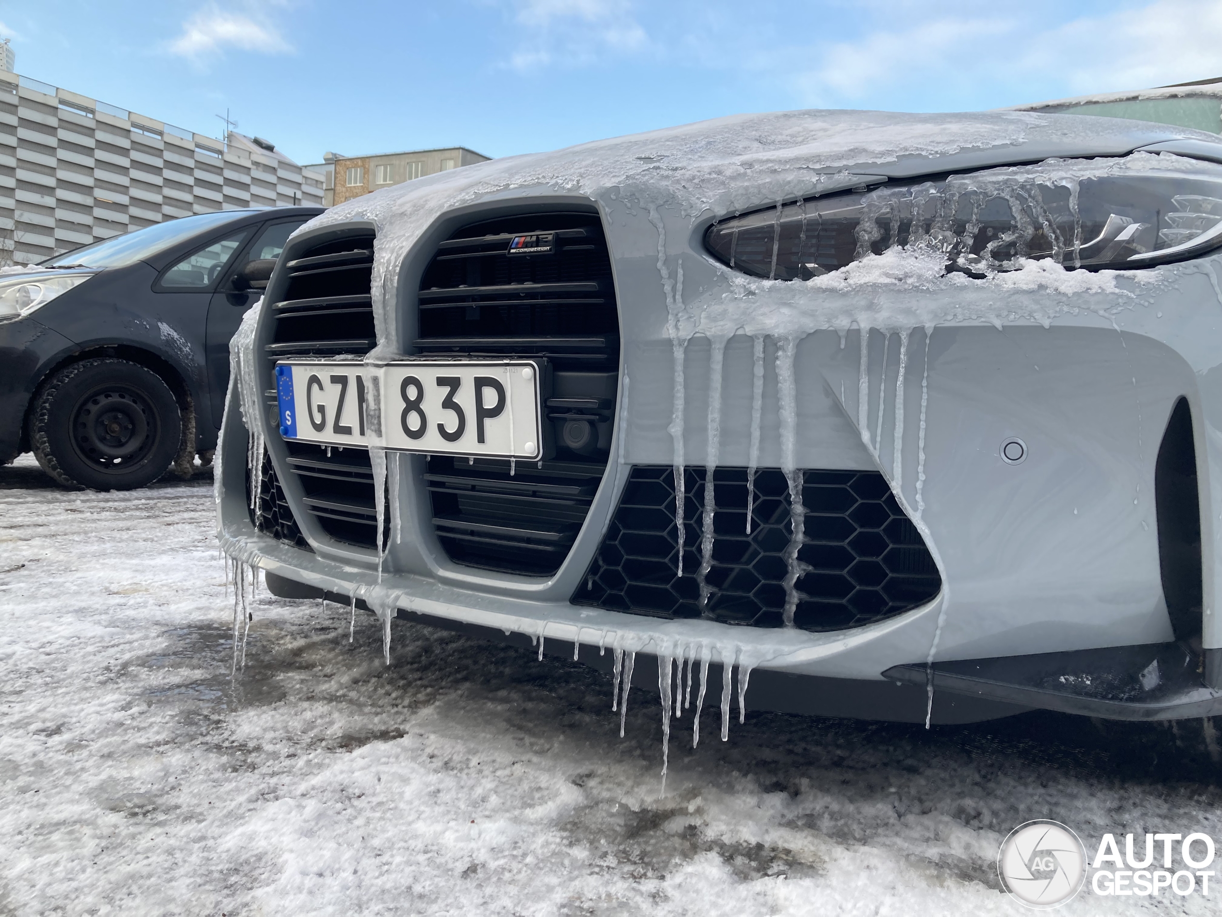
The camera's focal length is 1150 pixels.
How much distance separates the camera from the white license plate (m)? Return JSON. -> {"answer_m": 1.43}
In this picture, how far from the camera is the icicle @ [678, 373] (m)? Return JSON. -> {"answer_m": 1.30}
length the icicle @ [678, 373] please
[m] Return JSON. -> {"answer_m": 0.42}
